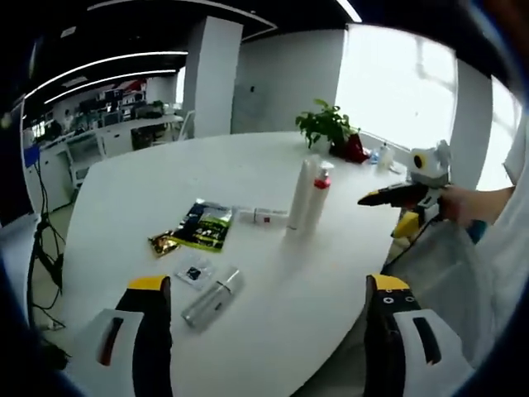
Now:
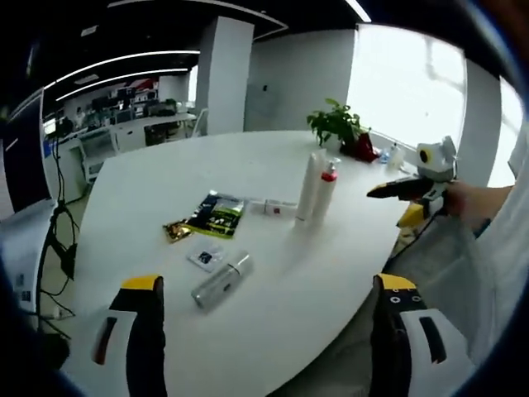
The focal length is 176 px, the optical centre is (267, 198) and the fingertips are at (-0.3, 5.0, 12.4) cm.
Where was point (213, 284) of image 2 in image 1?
[203, 303]
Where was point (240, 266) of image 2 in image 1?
[230, 283]
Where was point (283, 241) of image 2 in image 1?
[275, 253]
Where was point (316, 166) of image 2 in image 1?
[308, 173]
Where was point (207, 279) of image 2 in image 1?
[197, 298]
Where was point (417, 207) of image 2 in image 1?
[412, 215]
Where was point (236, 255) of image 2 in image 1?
[226, 271]
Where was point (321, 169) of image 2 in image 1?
[313, 176]
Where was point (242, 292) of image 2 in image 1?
[234, 309]
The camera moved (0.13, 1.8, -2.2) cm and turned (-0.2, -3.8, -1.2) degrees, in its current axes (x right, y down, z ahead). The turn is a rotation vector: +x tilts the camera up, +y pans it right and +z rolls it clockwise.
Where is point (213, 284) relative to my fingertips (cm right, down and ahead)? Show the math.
Match in image 1: (203, 303)
Lens distortion: too large to triangulate
Estimated depth ≈ 23.2 cm
Right of the camera ≈ -8.2 cm
Down from the camera ≈ 12.9 cm
From the fingertips = (right, down, depth) - fingertips = (-8.2, 12.9, 23.2) - (-0.3, 5.0, 12.4) = (-7.9, 7.9, 10.8) cm
Between the fingers? no
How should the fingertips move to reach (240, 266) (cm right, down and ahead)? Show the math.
Match in image 1: (230, 283)
Lens distortion: too large to triangulate
Estimated depth ≈ 27.4 cm
Right of the camera ≈ -4.6 cm
Down from the camera ≈ 11.4 cm
From the fingertips = (right, down, depth) - fingertips = (-4.6, 11.4, 27.4) - (-0.3, 5.0, 12.4) = (-4.3, 6.4, 15.0) cm
Between the fingers? no
